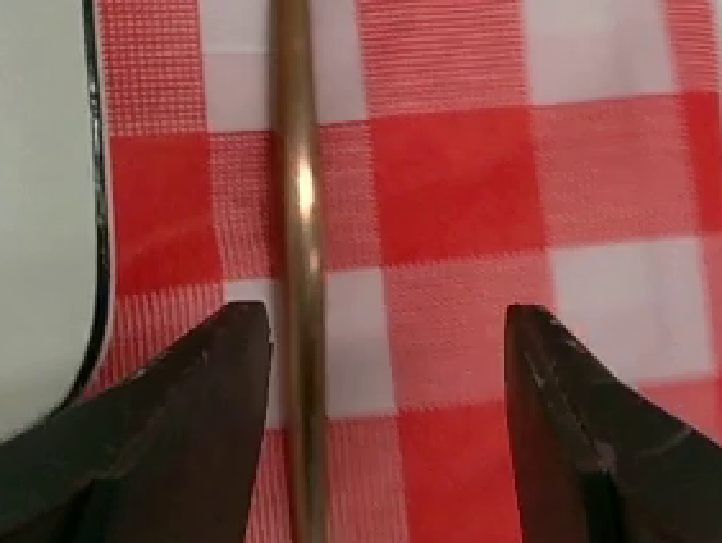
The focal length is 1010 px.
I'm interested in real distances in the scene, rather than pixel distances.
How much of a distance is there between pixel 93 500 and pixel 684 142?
6.12 inches

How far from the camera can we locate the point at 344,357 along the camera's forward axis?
187mm

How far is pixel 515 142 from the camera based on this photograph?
0.639ft

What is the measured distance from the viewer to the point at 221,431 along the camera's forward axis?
0.390 feet

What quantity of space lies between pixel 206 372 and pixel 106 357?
0.067 m

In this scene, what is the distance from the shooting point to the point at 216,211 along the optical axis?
18.4 cm

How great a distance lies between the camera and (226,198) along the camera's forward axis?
0.184 metres

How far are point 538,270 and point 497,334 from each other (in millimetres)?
15

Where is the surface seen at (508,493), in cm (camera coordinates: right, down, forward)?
(2.8, 4.2, 19.1)

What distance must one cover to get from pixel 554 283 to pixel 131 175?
3.22 inches

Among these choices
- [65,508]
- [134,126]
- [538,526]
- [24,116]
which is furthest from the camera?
[134,126]

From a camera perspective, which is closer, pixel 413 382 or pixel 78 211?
pixel 78 211

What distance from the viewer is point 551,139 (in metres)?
0.196

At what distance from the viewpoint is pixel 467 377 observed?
0.191 m

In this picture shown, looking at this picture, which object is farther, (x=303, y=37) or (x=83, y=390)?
(x=303, y=37)

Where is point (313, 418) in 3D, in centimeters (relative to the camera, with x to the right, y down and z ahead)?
(-0.8, 2.6, 18.4)

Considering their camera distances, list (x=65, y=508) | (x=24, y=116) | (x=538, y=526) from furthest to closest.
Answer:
(x=24, y=116), (x=538, y=526), (x=65, y=508)

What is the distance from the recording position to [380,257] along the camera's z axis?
0.622 feet

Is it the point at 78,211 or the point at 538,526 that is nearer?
the point at 538,526

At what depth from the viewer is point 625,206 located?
0.198 metres

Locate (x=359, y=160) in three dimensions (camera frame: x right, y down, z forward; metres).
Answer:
(0.000, -0.021, 0.189)

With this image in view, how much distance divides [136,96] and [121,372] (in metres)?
0.049

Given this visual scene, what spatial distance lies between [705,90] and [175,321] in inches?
4.60
